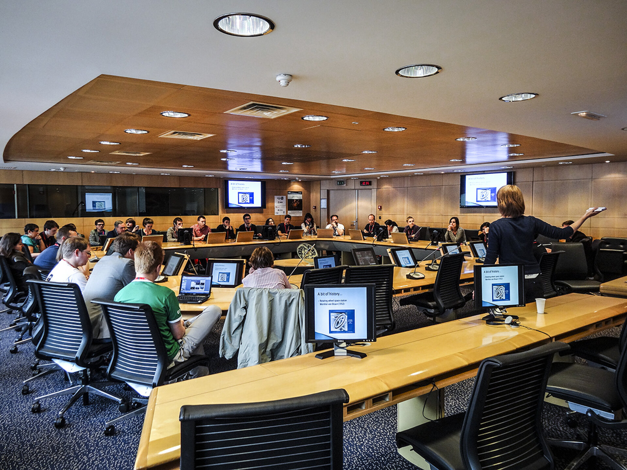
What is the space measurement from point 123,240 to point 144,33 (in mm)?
2304

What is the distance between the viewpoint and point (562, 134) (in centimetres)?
563

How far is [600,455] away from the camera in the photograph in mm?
2479

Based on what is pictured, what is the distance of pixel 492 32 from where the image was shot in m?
2.23

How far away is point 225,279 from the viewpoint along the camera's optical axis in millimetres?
4598

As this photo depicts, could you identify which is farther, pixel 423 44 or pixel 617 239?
pixel 617 239

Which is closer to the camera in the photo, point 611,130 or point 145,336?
point 145,336

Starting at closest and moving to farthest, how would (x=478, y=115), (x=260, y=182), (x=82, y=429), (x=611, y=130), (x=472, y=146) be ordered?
1. (x=82, y=429)
2. (x=478, y=115)
3. (x=611, y=130)
4. (x=472, y=146)
5. (x=260, y=182)

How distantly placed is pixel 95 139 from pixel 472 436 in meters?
6.34

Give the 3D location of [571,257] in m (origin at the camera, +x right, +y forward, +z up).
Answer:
(3.68, 6.02, -0.32)

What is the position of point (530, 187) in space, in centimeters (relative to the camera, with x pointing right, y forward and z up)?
(588, 1145, 128)

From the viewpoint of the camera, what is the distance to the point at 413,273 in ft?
17.2

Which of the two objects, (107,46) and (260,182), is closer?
(107,46)

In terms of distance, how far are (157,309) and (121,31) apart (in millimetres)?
1665

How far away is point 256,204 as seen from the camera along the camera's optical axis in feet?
52.7

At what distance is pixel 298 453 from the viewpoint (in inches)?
50.3

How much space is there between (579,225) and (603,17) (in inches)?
66.9

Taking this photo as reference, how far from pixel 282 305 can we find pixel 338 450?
184cm

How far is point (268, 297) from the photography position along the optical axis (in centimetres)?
307

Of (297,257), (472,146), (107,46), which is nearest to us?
(107,46)

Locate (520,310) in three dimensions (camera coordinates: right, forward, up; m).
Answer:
(1.59, 3.26, -0.58)

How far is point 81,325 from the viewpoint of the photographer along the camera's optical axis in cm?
322

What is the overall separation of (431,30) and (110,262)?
10.1 feet
